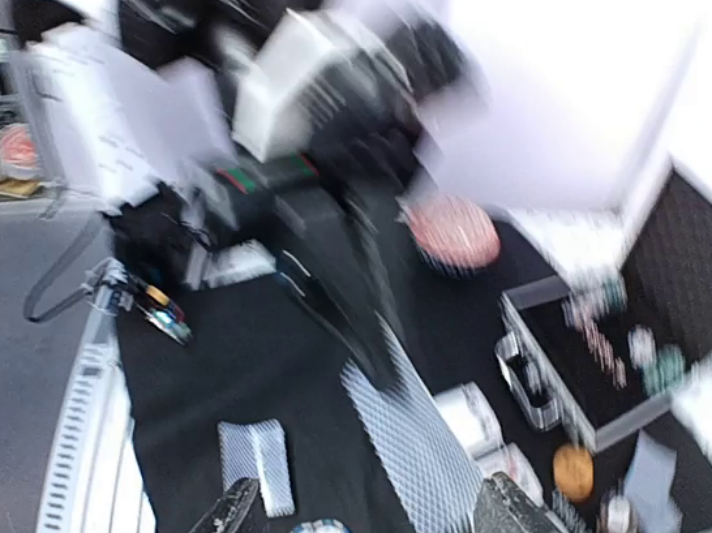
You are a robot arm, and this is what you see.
**I'd like the distance from the camera to pixel (605, 256). (Unit: mm) Answer in JSON.**
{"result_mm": 658}

**What distance is pixel (694, 408) from the camera at? (Unit: mm) Answer in JSON.**
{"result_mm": 455}

**What's the depth to pixel (389, 503)? (Unit: mm) Answer in JSON.**
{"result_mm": 374}

**how far away is pixel (605, 256) from pixel (389, 503)
(Unit: mm) Answer in JSON.**
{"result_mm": 534}

**Compute the depth of pixel (673, 312) in camera coordinates. (Unit: mm) Answer in JSON.**
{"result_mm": 485}

**What's the distance from my viewpoint to pixel (629, 286)? (Unit: mm) Answer in JSON.**
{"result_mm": 554}

**Distance of pixel (282, 338) from the lens? (Unit: mm) Answer in JSON.**
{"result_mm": 496}

**What is the true 3D distance from pixel (620, 73) to pixel (629, 286)? (Unit: mm) Answer in JSON.**
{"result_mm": 332}

